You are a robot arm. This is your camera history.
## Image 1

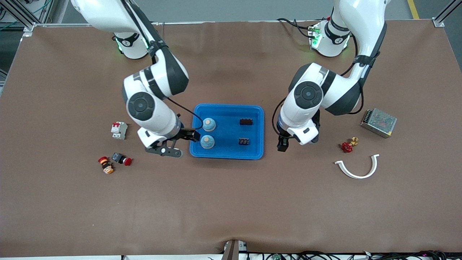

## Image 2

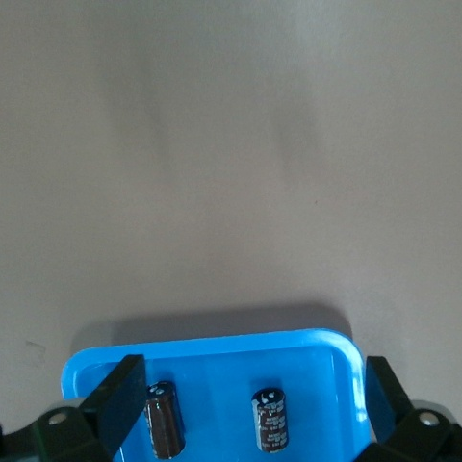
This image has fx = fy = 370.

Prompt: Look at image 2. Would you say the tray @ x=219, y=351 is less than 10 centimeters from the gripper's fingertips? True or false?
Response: false

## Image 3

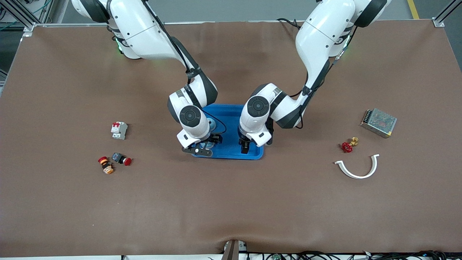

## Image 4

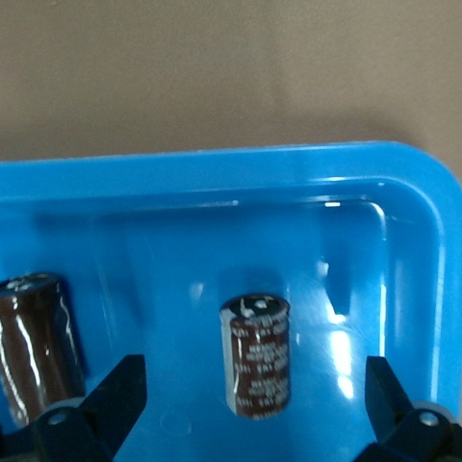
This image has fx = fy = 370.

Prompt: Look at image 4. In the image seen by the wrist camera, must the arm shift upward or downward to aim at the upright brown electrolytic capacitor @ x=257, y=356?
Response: up

